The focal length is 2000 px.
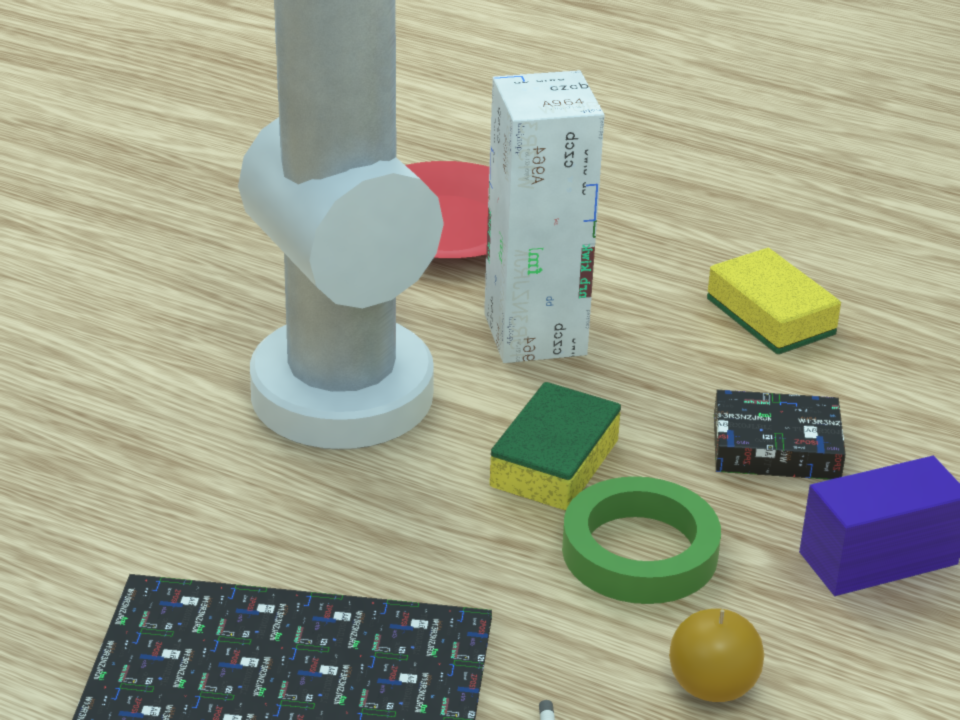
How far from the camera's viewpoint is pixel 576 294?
1565 mm

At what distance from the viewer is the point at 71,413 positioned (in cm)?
151.9

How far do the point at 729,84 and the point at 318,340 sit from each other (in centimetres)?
69.5

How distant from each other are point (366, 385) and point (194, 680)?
30.5 cm

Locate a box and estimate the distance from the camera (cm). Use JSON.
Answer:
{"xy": [542, 214], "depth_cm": 151.6}

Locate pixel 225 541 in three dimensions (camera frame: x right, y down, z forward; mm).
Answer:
(-178, 127, 1402)

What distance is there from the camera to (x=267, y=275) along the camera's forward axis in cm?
168.6

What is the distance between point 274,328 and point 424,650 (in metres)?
0.405

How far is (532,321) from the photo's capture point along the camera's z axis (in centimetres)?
157.1

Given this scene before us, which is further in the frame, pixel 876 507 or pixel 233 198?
pixel 233 198

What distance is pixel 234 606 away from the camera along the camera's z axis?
1.333 metres

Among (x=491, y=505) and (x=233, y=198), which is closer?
(x=491, y=505)

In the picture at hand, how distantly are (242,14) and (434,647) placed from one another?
990mm

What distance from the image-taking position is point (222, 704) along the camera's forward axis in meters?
1.258

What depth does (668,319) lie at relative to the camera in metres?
1.648

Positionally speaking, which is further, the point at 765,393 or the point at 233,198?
the point at 233,198

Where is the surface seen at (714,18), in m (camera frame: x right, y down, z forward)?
(0.249, -0.363, 2.123)

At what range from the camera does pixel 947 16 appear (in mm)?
2144
